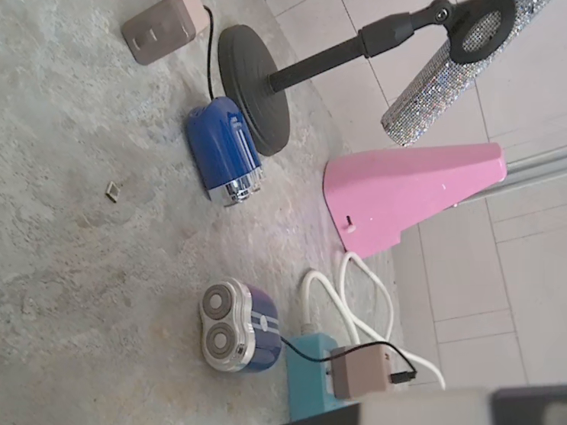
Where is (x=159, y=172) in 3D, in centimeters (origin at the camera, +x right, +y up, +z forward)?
(-7.3, 2.1, 29.7)

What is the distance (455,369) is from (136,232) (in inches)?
29.19

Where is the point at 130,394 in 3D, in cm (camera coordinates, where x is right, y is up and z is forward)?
(-7.3, -8.1, 23.2)

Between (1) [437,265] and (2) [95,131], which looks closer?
(2) [95,131]

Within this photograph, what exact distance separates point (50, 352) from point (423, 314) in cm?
81.3

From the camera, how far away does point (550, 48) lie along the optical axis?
0.73 meters

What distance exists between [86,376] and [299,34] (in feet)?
1.84

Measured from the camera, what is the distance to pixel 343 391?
41.7 centimetres

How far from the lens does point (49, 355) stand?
0.20m

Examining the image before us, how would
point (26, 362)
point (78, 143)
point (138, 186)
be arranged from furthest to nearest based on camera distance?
1. point (138, 186)
2. point (78, 143)
3. point (26, 362)

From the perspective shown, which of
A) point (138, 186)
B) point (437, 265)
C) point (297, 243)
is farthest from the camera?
point (437, 265)

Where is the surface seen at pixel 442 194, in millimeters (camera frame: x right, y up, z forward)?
(183, 16, 615)

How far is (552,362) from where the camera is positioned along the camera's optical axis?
81.2cm

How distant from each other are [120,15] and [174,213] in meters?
0.11

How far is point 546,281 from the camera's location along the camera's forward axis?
2.856ft

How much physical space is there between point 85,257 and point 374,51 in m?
0.31

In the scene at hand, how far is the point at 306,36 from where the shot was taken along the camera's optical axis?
690 mm

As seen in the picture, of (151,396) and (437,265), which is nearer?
(151,396)

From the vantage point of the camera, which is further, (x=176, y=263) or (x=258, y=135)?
(x=258, y=135)

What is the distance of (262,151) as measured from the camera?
0.45 meters

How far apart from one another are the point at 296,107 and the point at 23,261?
42.2 cm

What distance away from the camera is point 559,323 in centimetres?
83.4

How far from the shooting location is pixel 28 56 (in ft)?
0.74
